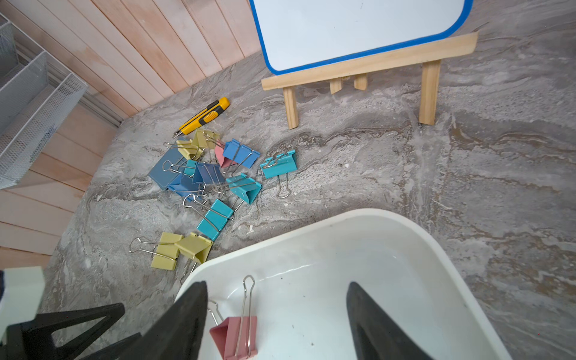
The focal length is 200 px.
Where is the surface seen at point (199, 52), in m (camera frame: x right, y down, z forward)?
(-0.223, -0.339, 0.586)

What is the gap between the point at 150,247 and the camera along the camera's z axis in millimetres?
373

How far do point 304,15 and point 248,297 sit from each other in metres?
0.320

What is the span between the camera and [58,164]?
2.040ft

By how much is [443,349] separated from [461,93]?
26.0cm

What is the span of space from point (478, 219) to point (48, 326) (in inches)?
16.39

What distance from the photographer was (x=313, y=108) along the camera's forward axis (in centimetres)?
34.9

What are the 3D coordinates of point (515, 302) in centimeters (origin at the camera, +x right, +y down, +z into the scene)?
(18.6, 9.0, 15.7)

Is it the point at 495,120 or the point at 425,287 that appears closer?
the point at 425,287

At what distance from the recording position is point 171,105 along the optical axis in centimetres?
63.5

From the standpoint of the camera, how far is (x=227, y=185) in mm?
358

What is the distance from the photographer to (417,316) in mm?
175

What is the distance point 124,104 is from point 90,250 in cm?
52.9

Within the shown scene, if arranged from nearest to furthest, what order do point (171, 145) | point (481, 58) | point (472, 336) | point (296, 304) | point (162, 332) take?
1. point (162, 332)
2. point (472, 336)
3. point (296, 304)
4. point (481, 58)
5. point (171, 145)

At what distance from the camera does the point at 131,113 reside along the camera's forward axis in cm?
79.7

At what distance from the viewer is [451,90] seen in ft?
0.840

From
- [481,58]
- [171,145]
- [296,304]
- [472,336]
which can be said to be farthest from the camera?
[171,145]

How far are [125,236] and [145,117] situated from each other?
420mm

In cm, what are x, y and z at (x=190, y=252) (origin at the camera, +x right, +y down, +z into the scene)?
(-12.4, 10.0, 28.9)

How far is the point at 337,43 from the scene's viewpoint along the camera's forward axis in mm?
233

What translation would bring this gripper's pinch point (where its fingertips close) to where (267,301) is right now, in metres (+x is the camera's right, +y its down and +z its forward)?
(-0.011, 0.083, 0.139)

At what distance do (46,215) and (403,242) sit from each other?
0.870m

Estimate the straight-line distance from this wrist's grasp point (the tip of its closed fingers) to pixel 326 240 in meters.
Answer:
0.116

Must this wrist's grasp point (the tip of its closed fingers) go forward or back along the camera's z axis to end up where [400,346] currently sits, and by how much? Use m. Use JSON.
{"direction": "back", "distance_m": 0.037}

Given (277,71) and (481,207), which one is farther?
(277,71)

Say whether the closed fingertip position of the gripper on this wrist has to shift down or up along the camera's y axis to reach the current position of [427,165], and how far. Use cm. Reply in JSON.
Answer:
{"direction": "up", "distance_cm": 6.3}

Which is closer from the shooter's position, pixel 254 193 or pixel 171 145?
pixel 254 193
